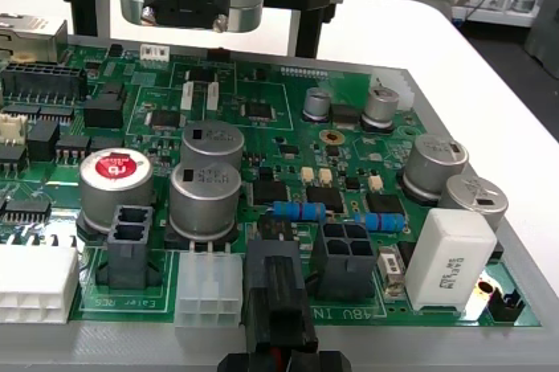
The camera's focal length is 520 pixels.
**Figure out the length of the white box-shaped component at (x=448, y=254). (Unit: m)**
I'd say 0.024 m.

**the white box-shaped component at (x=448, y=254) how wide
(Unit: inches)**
It measures about 0.6 in.

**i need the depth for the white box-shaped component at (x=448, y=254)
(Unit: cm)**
11.6 cm or so.

